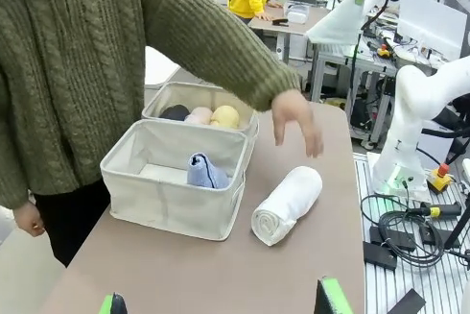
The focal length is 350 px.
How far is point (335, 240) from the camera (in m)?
0.716
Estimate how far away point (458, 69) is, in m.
0.699
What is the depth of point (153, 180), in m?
0.666
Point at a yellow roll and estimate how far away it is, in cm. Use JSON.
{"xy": [225, 117], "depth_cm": 97.5}
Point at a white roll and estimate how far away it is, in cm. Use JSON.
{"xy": [293, 197], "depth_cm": 71.0}
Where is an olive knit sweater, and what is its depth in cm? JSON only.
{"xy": [46, 45], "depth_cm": 58.0}
